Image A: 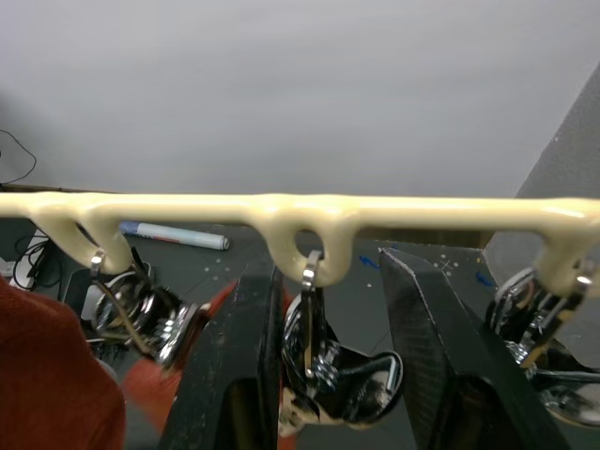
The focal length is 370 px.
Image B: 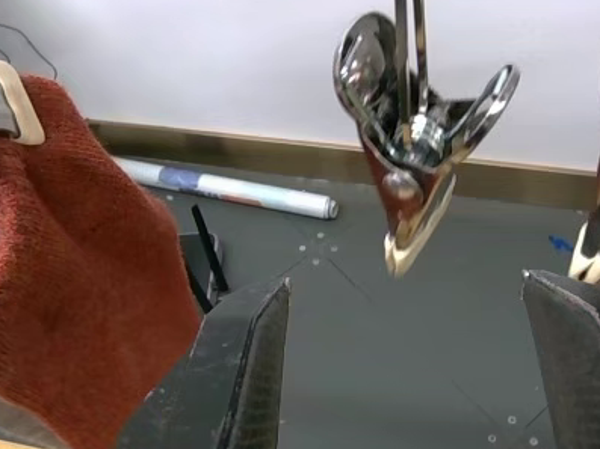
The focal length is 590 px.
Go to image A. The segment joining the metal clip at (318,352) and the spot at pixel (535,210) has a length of 54 millimeters.
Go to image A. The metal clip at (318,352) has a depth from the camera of 86 millimeters.
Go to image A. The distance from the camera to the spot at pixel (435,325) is 67 millimeters.
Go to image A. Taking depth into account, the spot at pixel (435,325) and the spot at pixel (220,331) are 40 millimeters apart.
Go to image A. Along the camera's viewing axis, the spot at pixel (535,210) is 68 millimeters out.
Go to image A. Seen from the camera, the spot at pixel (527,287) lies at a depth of 80 millimeters.
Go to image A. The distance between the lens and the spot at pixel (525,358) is 81 millimeters.
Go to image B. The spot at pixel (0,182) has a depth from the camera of 168 millimeters.
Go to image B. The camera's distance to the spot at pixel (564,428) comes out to 84 millimeters.
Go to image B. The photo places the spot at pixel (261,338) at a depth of 79 millimeters.
